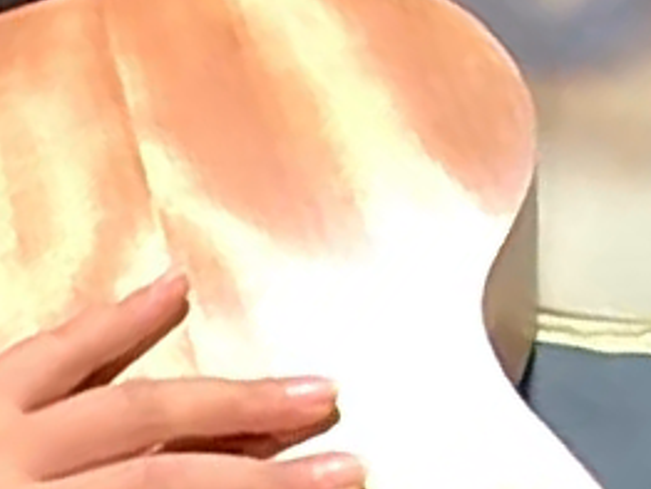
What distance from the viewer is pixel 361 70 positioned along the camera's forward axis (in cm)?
47.2

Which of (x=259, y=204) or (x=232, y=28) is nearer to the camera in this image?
(x=259, y=204)

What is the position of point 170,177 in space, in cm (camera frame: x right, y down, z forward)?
(-4.6, -2.0, 44.0)

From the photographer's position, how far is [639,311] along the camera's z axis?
495 millimetres

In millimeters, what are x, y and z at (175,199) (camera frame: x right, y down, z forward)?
(-44, -13, 433)

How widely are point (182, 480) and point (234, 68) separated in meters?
0.167

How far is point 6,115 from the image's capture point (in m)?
0.466

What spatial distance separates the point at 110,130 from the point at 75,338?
0.300 feet

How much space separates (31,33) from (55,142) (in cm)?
5.7

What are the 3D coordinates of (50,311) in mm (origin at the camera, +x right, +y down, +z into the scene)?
(-75, 18, 409)

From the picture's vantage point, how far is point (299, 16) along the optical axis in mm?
488

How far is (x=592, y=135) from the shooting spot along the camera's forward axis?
561 mm

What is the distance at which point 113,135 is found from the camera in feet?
1.490

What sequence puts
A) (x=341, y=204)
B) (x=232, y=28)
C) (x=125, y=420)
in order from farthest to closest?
(x=232, y=28)
(x=341, y=204)
(x=125, y=420)

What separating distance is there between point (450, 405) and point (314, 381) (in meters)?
0.035

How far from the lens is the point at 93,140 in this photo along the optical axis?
0.453 metres

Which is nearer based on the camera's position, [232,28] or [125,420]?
[125,420]

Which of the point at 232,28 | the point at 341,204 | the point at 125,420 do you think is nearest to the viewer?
the point at 125,420

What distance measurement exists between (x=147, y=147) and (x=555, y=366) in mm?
148

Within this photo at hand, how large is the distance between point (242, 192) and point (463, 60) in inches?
3.38

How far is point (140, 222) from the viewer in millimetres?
424

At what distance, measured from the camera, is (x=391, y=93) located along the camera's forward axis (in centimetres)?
46.4
